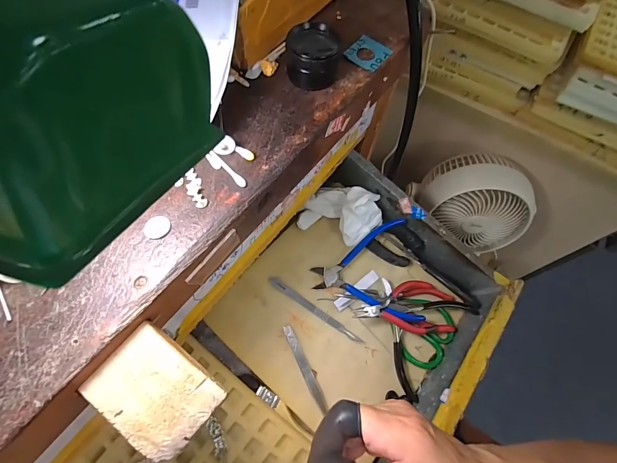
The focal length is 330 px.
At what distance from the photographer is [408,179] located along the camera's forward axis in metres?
0.765

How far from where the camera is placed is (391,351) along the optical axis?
1.384 ft

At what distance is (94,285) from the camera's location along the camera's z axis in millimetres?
184

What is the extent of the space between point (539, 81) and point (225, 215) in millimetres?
578

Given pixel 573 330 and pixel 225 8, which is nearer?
pixel 225 8

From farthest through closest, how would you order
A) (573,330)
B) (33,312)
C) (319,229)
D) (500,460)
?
(573,330)
(319,229)
(500,460)
(33,312)

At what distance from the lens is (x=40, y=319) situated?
17.4 centimetres

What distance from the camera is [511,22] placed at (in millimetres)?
491

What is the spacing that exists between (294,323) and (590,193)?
0.632 metres

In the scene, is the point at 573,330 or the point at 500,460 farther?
the point at 573,330

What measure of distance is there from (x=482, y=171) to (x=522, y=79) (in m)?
0.157

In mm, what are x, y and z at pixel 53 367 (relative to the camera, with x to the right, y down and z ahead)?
(-127, 68, 165)

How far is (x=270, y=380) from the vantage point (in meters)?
0.385

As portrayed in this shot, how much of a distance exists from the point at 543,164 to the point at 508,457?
0.579m

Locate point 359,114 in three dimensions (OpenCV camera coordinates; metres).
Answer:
(0.046, -0.105, 0.297)

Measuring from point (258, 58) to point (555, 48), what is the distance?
0.480 metres

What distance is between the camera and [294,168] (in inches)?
9.68

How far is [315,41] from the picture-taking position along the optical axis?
24.5 centimetres

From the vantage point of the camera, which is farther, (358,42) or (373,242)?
(373,242)

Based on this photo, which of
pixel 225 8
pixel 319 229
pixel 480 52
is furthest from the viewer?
pixel 480 52

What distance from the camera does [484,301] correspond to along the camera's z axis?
45.0 centimetres

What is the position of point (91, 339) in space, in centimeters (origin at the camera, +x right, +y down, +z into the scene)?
(-11.3, 5.6, 17.2)

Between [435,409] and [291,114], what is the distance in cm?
35.2
